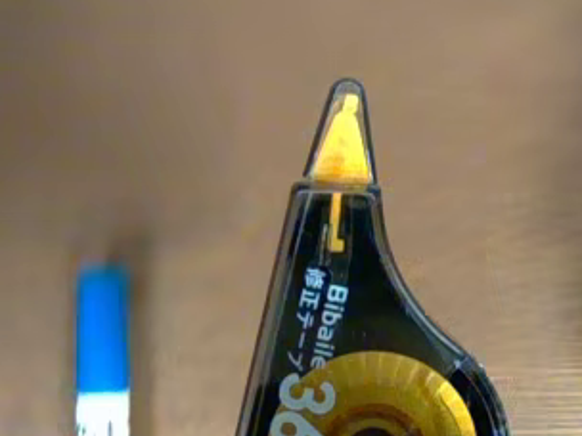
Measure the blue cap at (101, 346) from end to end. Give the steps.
Real size ≈ 4.1 cm
Edge pixels: (100, 264), (102, 391)
Apparent size = √((102 − 100)² + (391 − 264)²) = 127 px
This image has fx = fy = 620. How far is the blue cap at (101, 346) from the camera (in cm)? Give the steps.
Distance = focal length × real size / apparent size = 620 × 4.1 / 127 = 20.0 cm
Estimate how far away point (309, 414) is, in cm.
8.3
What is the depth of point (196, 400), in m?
0.20
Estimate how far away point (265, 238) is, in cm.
20.6
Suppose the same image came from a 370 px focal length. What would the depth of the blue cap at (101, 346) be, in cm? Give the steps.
Distance = focal length × real size / apparent size = 370 × 4.1 / 127 = 11.9 cm
